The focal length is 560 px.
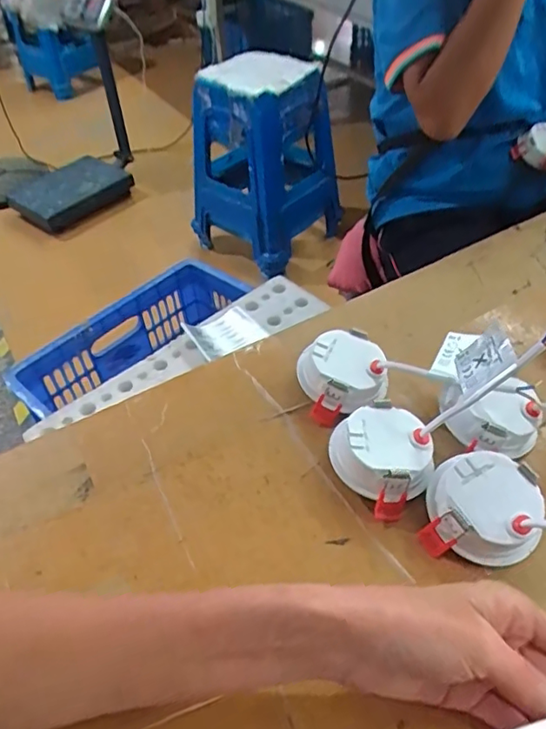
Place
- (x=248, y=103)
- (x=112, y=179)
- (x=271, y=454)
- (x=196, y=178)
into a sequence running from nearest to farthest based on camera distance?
(x=271, y=454) < (x=248, y=103) < (x=196, y=178) < (x=112, y=179)

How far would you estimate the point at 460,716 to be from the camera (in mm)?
288

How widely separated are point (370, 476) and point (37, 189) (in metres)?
2.498

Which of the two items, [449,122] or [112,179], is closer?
[449,122]

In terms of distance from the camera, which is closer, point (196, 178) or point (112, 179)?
point (196, 178)

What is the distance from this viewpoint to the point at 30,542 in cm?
37.4

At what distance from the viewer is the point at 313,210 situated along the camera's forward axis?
1874mm

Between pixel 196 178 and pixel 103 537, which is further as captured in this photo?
pixel 196 178

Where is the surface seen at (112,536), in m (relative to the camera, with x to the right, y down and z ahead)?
(-0.106, 0.114, 0.374)

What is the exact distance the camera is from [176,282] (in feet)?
4.133

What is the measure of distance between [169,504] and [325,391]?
0.454ft

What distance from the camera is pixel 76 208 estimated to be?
88.30 inches

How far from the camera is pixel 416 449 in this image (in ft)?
1.240

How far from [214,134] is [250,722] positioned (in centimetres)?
165.4

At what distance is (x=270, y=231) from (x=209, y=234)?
1.045 feet

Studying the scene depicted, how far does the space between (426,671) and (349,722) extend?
0.068 metres

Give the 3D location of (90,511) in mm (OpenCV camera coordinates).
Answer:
(-126, 102, 389)

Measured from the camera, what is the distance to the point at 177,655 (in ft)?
0.882

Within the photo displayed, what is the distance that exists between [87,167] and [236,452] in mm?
2266

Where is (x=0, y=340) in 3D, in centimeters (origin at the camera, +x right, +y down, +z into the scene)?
(-89.1, -7.8, 184.2)

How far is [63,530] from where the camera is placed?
37.9cm

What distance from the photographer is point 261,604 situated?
272 mm

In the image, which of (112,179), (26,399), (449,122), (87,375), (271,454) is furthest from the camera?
(112,179)
